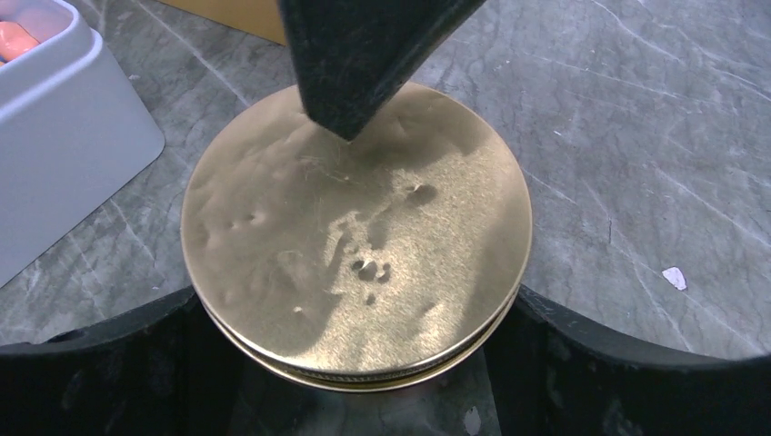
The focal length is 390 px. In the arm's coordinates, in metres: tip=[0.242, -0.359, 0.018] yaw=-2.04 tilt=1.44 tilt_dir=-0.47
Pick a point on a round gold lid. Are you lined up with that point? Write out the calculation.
Round gold lid: at (357, 240)
Going straight down, the gripper lands at: (368, 266)
Error right in the image ≈ -0.003 m
Error up in the image ≈ -0.023 m (as if seen from straight overhead; perspective puts the point's pixel above the landing spot)
Image right, in the arm's axes = (cos(yaw), sin(yaw)) = (cos(-2.04), sin(-2.04)) = (-0.452, -0.892)
Image up, in the arm's axes = (-sin(yaw), cos(yaw)) = (0.892, -0.452)
Move = error right · image right + error up · image up = -0.003 · (-0.452, -0.892) + (-0.023) · (0.892, -0.452) = (-0.019, 0.013) m
Target = tip + move = (0.242, -0.359) + (-0.019, 0.013) = (0.223, -0.346) m
Length of the move = √((-0.019)² + 0.013²) = 0.023 m
Lined up (within 0.02 m)? 0.023 ≥ 0.02, so no
